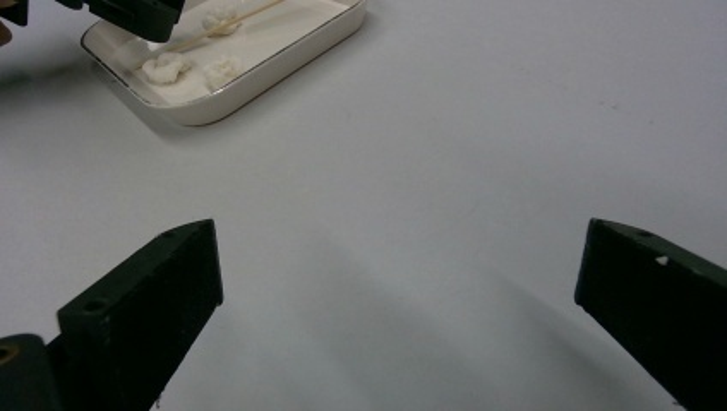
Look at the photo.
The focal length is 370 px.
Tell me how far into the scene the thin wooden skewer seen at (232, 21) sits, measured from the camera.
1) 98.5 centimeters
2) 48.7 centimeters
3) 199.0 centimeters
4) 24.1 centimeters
4
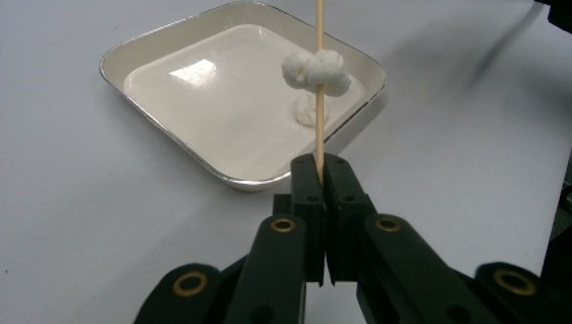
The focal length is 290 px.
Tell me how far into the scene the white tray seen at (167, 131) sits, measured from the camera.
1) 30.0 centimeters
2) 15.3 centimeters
2
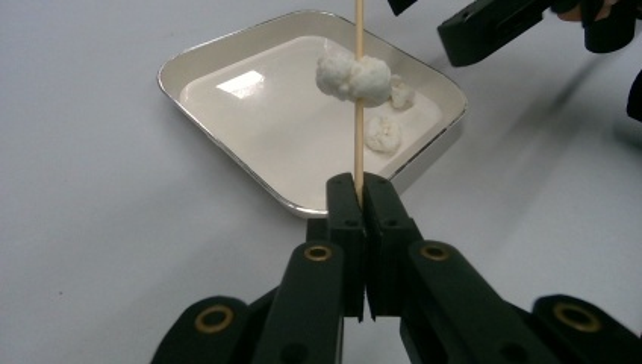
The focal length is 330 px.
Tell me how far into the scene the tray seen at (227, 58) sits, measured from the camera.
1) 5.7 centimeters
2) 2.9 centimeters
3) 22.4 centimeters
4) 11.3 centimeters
3
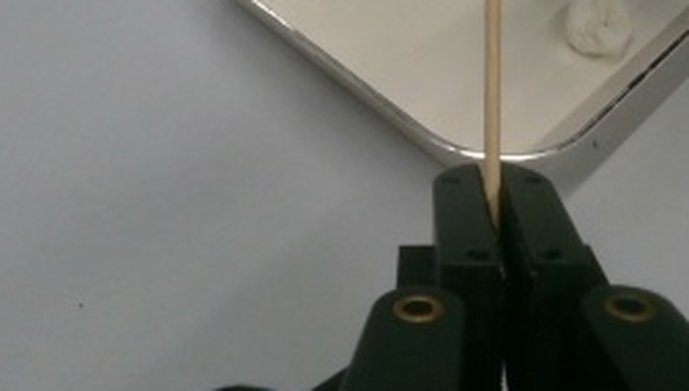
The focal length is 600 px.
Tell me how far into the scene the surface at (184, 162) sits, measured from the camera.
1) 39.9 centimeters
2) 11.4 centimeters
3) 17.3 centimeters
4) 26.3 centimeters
3
